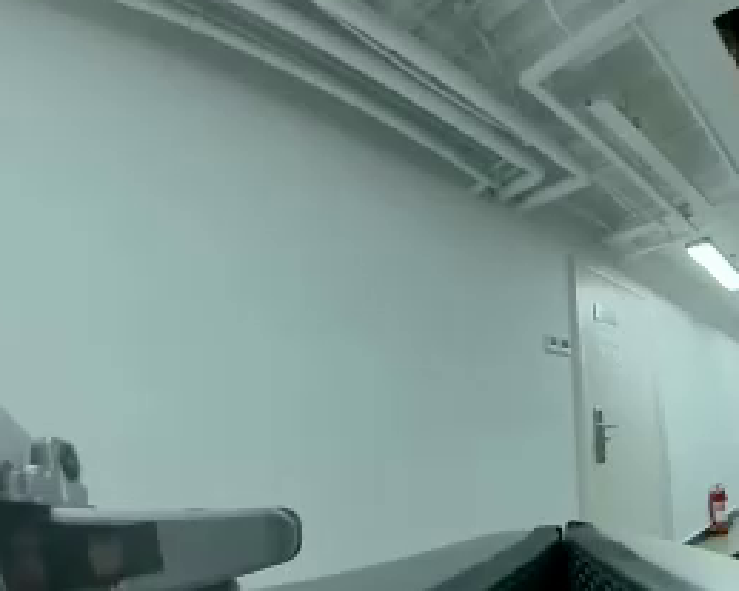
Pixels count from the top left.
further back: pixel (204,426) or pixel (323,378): Pixel (323,378).
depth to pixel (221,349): 1.44 metres.
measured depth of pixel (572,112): 1.58 metres.
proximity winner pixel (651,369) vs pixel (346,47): Pixel (346,47).
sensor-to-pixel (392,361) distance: 1.70 metres.
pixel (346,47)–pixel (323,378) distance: 1.16 metres.
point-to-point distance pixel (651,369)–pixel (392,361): 2.05 metres.
